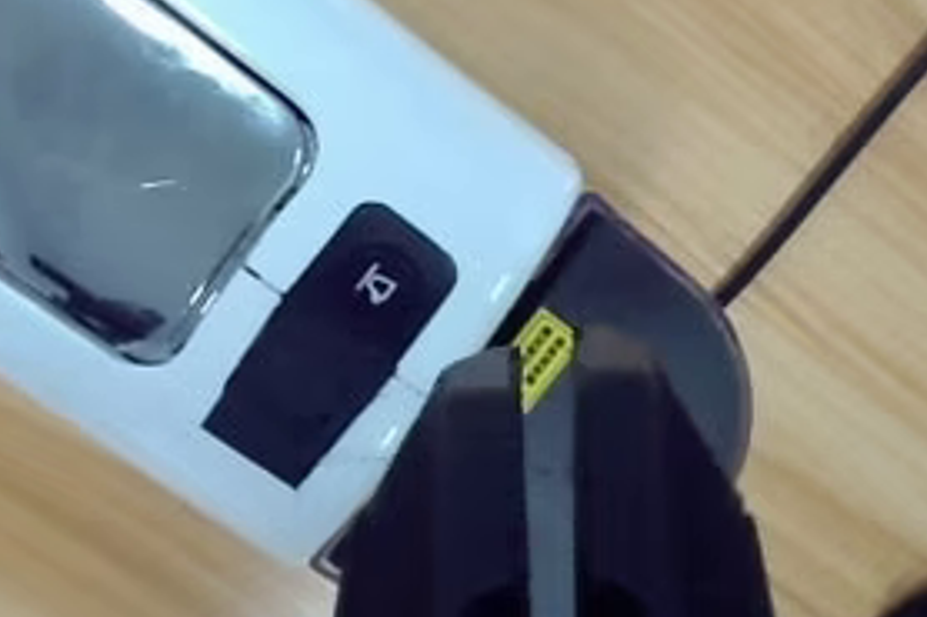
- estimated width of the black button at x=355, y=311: 2.1 centimeters
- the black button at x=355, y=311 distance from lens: 16.2 centimeters
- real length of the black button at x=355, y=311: 4.7 centimeters
